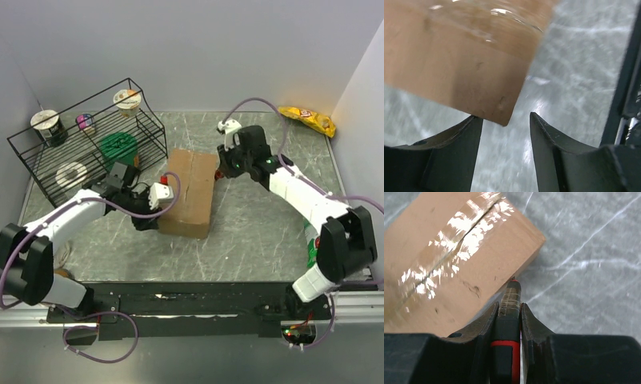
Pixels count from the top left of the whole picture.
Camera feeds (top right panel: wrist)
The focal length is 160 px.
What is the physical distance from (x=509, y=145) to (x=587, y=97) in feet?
0.45

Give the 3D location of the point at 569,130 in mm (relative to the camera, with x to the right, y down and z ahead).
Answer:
(89, 52, 241)

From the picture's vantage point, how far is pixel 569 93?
0.23 m

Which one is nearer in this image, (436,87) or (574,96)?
(436,87)

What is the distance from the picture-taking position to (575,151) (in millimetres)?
62

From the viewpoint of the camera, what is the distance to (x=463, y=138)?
0.306 feet

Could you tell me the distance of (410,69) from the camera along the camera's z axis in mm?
109

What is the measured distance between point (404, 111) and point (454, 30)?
0.569ft

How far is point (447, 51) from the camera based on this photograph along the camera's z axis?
11.1 cm

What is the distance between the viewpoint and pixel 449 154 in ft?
0.24

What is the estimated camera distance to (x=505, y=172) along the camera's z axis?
24.1 cm

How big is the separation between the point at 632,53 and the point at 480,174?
0.971 feet

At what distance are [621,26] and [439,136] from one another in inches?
10.89

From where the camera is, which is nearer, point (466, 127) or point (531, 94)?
point (466, 127)

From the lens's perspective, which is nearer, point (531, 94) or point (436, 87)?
point (436, 87)

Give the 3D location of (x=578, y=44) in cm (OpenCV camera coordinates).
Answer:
(9.8, -7.7, 22.8)

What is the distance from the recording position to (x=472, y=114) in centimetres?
12.1

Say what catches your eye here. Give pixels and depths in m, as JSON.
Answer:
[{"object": "box", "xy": [464, 60], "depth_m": 0.114}]
